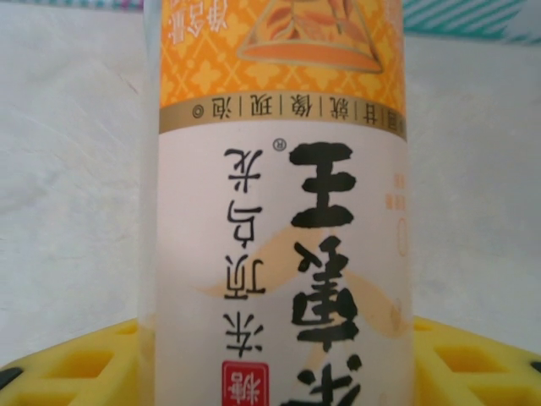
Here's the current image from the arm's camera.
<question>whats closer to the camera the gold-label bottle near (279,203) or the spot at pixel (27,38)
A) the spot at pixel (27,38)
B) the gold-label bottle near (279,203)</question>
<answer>B) the gold-label bottle near (279,203)</answer>
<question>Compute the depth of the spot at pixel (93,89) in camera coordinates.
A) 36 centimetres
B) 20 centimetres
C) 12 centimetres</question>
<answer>B) 20 centimetres</answer>
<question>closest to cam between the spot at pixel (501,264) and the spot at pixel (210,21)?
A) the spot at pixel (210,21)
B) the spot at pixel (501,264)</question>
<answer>A) the spot at pixel (210,21)</answer>
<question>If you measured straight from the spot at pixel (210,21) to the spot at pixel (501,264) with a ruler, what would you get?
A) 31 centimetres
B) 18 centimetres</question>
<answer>B) 18 centimetres</answer>
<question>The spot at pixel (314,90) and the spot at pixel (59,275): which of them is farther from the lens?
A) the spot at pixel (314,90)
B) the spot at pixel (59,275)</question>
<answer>B) the spot at pixel (59,275)</answer>
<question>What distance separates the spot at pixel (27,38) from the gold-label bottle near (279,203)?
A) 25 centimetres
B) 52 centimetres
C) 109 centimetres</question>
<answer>A) 25 centimetres</answer>
